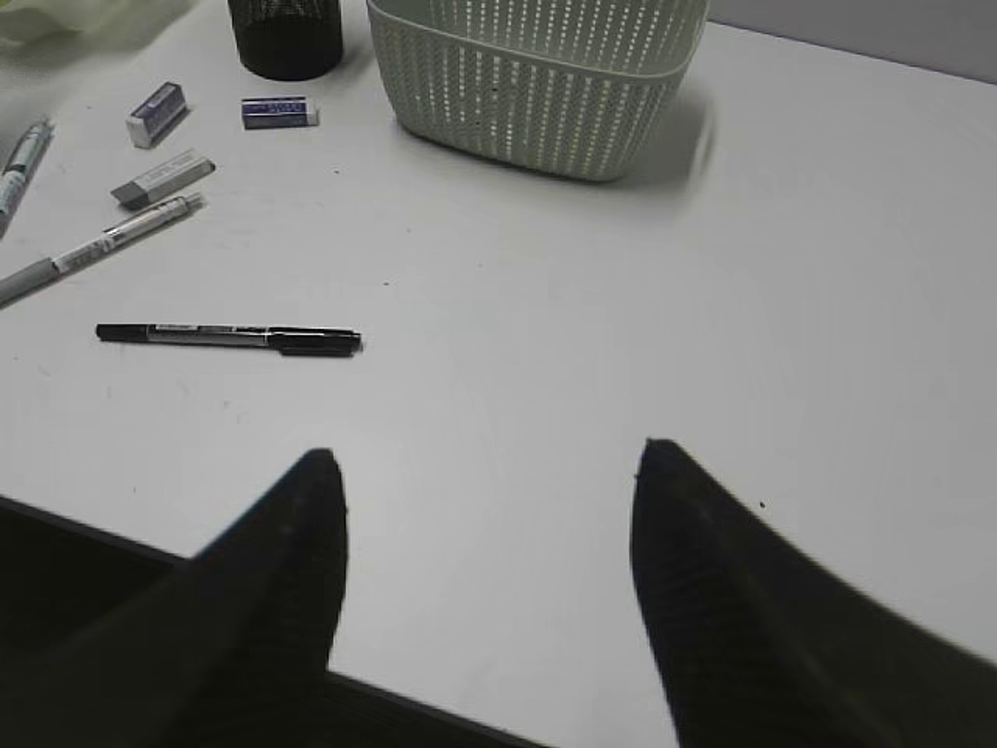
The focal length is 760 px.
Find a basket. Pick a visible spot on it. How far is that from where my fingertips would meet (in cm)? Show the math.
Where the fingertips would meet: at (495, 505), depth ≈ 12.1 cm
Basket: at (531, 80), depth ≈ 45.1 cm
Forward = object depth - fingertip depth = 45.1 - 12.1 = 33.0 cm
Right of the fingertips ≈ 1.8 cm
Down from the fingertips ≈ -18.1 cm
Distance = √(forward² + right² + down²) = √(33.0² + 1.8² + (-18.1)²) = 37.7 cm
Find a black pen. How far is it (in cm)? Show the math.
Pixel: (229, 334)
Opposite edges: (97, 335), (361, 344)
Apparent size = √((361 - 97)² + (344 - 335)²) = 264 px
Actual size ≈ 13.7 cm
Distance = focal length · actual size / apparent size = 760 · 13.7 / 264 = 39.4 cm
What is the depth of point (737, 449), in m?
0.391
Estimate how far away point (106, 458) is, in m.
0.366
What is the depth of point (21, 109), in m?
0.512
